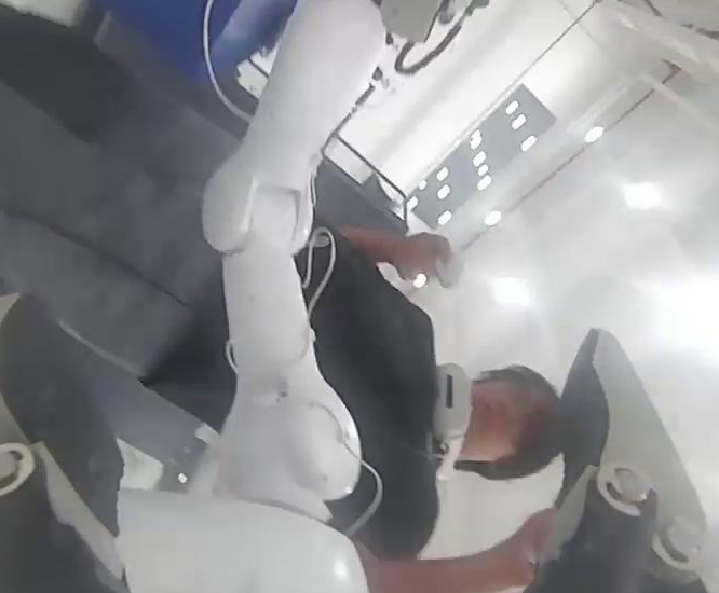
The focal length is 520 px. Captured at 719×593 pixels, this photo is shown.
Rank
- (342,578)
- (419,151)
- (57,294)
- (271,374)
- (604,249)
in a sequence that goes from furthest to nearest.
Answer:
(419,151), (604,249), (57,294), (271,374), (342,578)

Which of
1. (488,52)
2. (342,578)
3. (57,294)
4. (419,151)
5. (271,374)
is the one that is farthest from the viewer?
(419,151)

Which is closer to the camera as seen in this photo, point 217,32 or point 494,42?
point 217,32

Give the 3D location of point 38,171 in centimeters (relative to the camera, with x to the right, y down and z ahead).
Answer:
(-38.8, -15.1, 59.8)

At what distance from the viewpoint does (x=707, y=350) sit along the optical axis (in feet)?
14.79

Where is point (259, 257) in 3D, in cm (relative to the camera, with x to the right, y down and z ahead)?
(-10.5, -4.1, 53.9)

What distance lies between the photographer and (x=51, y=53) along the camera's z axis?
0.66 metres

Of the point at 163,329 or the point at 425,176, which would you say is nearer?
the point at 163,329

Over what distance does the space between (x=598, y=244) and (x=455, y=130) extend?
2.31 metres

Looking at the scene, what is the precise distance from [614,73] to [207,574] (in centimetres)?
751.0

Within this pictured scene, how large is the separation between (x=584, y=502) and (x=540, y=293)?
247.01 inches

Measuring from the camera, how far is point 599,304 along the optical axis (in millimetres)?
5429

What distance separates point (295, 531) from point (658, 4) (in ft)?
25.40

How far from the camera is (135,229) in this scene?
2.124 ft

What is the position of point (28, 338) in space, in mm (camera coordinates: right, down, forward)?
(-65, 8, 96)

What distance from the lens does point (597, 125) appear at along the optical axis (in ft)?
21.32

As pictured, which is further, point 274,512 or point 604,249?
point 604,249

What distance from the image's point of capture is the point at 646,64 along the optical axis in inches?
251.01

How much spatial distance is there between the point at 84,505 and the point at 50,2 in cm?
227.0

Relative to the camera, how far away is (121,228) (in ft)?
2.10

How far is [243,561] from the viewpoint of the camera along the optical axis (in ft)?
1.11

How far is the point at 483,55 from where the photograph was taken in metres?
6.25

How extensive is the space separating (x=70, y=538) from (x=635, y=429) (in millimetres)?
97
